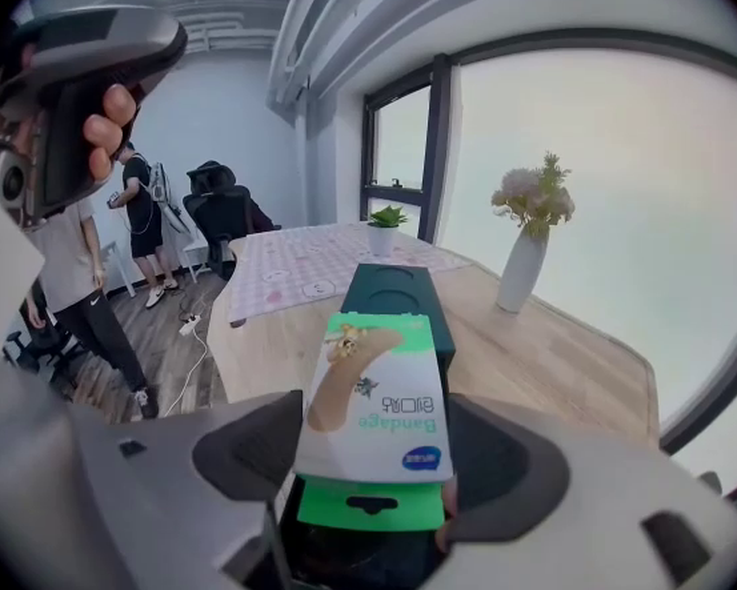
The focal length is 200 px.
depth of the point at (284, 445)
About 70 mm.

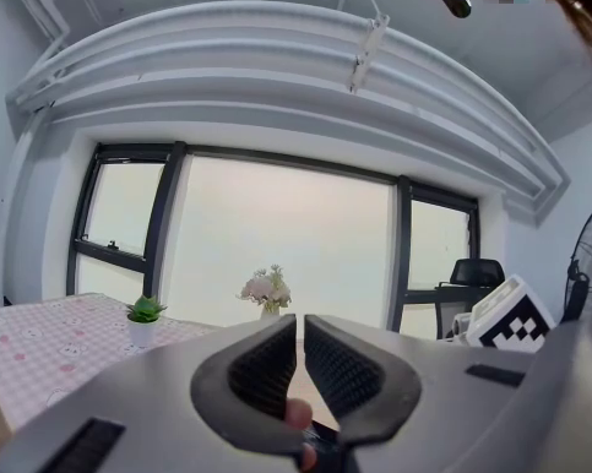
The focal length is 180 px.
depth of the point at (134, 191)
About 1154 mm.

